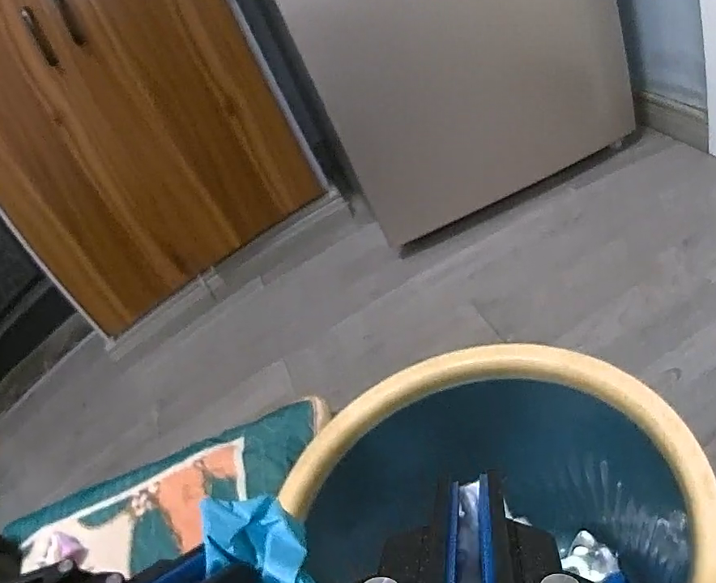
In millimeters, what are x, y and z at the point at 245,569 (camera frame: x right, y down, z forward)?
(-45, 95, 155)

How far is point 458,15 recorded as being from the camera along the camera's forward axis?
67.8 centimetres

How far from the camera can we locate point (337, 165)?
1061 millimetres

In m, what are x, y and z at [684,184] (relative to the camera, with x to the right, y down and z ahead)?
(0.558, -0.213, 0.734)

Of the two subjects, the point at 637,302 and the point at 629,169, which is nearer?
the point at 637,302

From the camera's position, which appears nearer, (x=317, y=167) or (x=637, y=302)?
(x=637, y=302)

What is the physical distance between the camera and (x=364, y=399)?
1.055ft

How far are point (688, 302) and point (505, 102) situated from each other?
0.438 m

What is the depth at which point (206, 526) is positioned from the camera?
168 millimetres

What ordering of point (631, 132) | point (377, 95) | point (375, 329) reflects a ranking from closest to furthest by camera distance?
point (377, 95) < point (375, 329) < point (631, 132)

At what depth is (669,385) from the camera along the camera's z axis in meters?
0.488

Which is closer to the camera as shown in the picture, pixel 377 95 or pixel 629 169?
pixel 377 95

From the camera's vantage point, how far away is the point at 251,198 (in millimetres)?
1001

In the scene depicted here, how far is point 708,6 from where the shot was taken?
23.02 inches

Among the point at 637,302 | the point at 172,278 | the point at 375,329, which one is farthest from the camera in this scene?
the point at 172,278

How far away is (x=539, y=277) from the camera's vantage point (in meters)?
0.713

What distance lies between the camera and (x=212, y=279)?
3.494ft

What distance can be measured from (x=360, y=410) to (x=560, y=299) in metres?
0.452

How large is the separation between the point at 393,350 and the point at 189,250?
528mm

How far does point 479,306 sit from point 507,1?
49.8 cm

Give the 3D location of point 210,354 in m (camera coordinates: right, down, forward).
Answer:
(-0.297, 0.115, 0.959)

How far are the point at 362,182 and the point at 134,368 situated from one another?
0.696 m

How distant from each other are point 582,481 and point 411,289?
53.1cm
